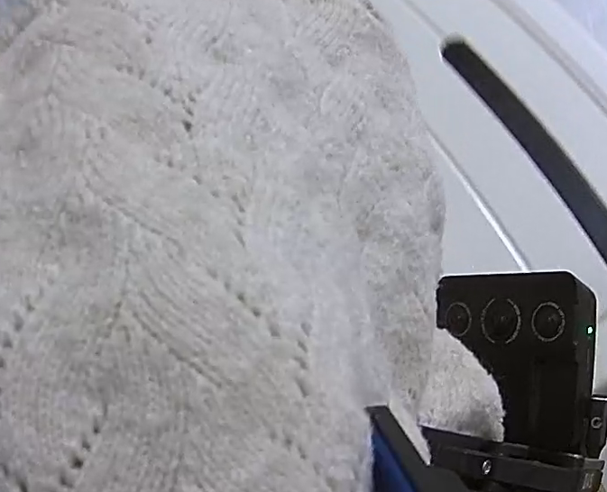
**Question:** Determine the distance from the white headboard @ (501,40) to the cream knitted sweater @ (150,274). Measure in inches.
**Answer:** 38 in

**Question:** hey which is further back, the cream knitted sweater @ (150,274) or the white headboard @ (501,40)
**Answer:** the white headboard

**Question:** Between point (377,70) and point (133,49), what's closest to the camera?
**Answer:** point (133,49)

**Question:** Checking: how far is point (589,24) from my camera right now? Measure in inches.
**Answer:** 37 in

**Question:** Need the closer of point (68,341) and point (573,169) to the camera.
**Answer:** point (68,341)

**Question:** i need the depth for point (87,177)
Measure in inches.
**Answer:** 4 in

